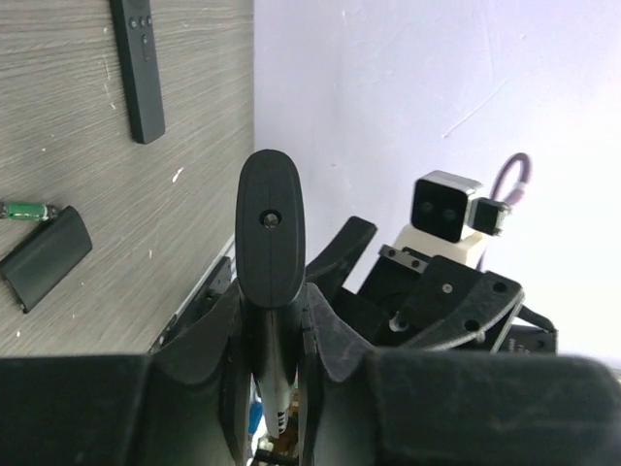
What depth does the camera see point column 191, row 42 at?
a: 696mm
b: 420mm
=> b
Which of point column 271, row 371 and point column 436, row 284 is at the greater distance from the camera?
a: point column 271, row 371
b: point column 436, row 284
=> b
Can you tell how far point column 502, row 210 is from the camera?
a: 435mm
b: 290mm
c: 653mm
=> b
